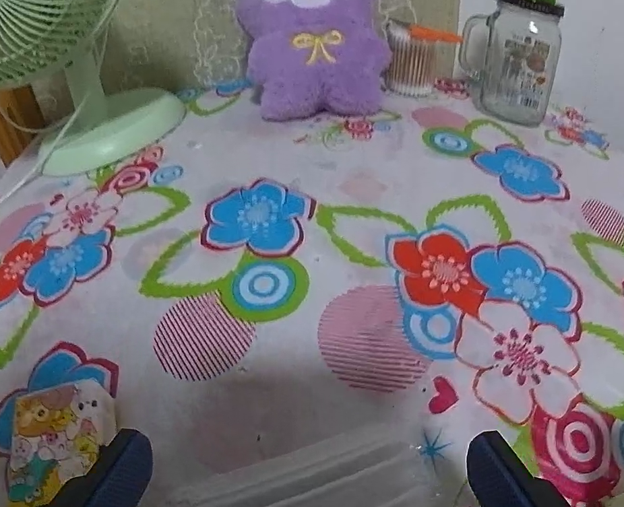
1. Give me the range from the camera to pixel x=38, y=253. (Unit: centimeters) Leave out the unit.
27.0
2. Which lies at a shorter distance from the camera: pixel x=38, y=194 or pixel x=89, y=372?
pixel x=89, y=372
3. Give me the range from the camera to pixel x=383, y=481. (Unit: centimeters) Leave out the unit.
14.8
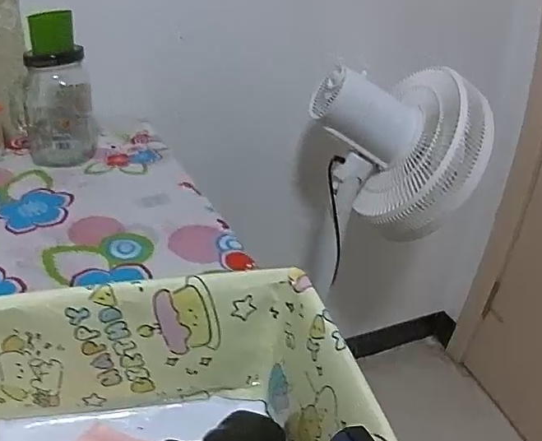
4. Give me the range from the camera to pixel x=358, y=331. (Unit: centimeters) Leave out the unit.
128.6
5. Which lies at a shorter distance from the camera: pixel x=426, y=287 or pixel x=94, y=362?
pixel x=94, y=362
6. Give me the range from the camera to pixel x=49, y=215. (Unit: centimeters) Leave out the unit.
48.1
